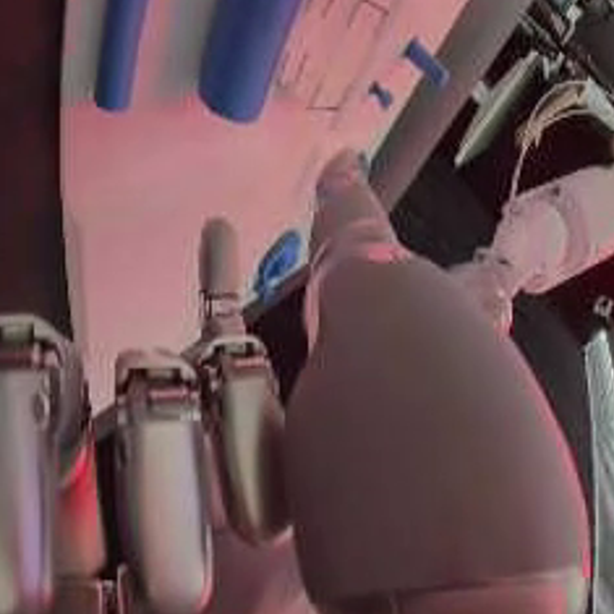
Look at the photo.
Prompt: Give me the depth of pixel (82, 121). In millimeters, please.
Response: About 117 millimeters

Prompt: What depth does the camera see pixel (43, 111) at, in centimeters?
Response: About 10.4 centimeters

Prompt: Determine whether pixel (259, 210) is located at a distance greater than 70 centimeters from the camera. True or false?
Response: False

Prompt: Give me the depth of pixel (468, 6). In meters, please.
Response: About 0.322 meters

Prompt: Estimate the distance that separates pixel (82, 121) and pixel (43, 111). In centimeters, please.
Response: About 1.7 centimeters

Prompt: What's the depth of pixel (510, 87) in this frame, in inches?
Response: About 54.7 inches

